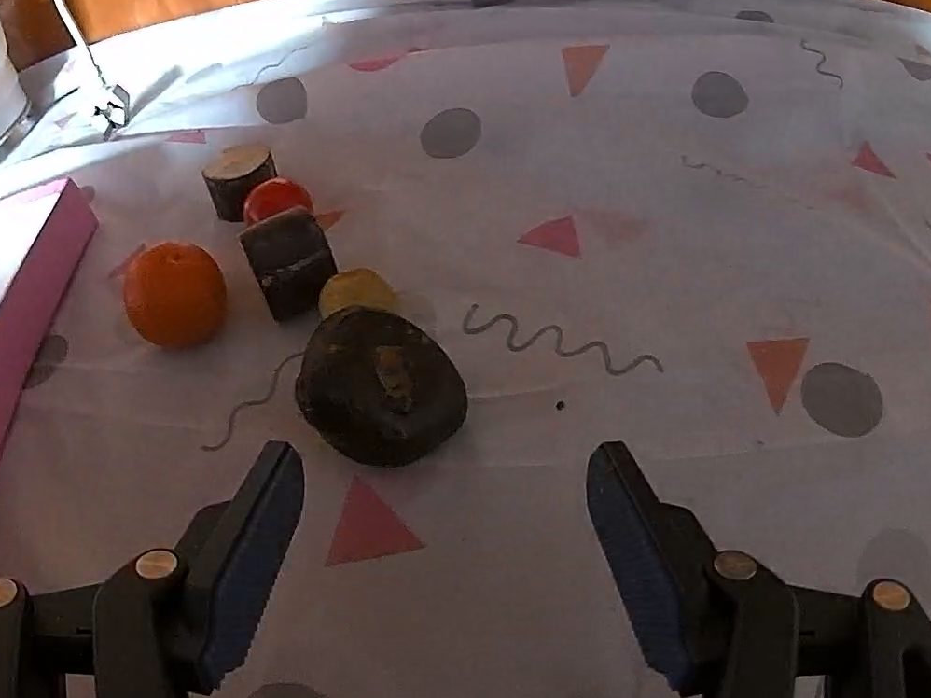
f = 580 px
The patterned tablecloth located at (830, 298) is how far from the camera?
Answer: About 17.7 cm.
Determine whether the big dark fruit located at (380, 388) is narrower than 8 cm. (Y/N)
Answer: Y
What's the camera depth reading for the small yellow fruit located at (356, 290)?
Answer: Roughly 18.3 cm.
